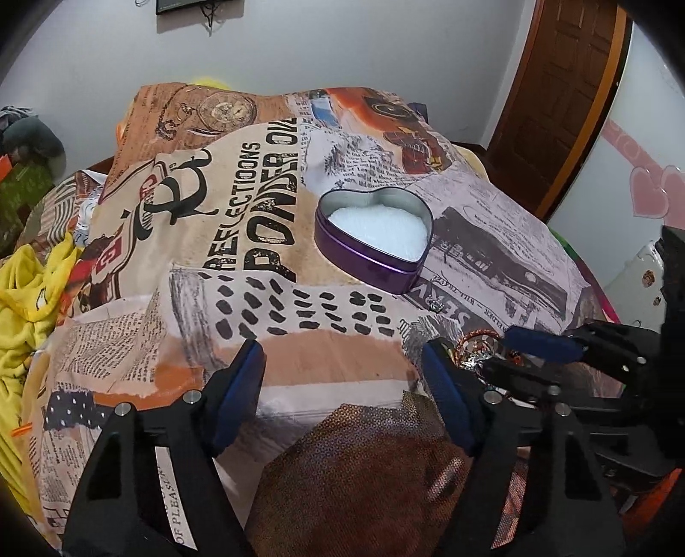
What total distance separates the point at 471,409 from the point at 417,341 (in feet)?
0.346

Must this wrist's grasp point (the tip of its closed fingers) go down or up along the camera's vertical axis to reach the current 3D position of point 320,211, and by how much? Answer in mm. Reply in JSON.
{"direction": "up", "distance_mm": 85}

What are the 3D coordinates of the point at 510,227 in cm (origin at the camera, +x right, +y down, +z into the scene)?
(20.6, -5.9, 27.2)

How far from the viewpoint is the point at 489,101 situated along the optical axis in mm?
1501

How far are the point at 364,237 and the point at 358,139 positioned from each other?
0.211m

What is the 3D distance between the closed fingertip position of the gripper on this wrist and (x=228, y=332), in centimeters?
6.2

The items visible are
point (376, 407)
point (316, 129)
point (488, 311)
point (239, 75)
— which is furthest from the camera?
point (239, 75)

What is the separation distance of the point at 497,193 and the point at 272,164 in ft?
1.024

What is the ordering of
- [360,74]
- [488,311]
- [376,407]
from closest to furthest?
[376,407] < [488,311] < [360,74]

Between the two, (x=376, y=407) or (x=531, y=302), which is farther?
(x=531, y=302)

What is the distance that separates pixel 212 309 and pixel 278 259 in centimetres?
6.6

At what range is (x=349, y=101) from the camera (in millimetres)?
578

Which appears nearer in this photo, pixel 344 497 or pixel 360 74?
pixel 344 497

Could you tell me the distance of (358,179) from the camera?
0.285 metres

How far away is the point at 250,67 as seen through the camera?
36.22 inches

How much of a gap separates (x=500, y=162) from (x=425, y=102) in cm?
82.5

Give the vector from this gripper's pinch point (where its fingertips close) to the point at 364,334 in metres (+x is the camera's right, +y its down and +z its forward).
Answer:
(0.014, 0.003, 0.037)

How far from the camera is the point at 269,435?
95mm

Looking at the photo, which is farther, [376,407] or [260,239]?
[260,239]

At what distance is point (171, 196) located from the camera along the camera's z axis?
0.661 ft

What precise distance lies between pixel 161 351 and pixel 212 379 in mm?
48

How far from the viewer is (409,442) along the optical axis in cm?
10.6

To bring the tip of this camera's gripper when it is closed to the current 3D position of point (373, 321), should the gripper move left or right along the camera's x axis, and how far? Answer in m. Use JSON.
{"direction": "right", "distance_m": 0.020}

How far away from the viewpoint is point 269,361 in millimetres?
124

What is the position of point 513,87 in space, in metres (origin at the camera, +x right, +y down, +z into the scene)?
(1.299, -1.438, 1.288)

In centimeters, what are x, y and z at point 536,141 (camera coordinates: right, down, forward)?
(138.1, -96.0, 131.5)

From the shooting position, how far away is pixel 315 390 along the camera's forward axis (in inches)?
4.52
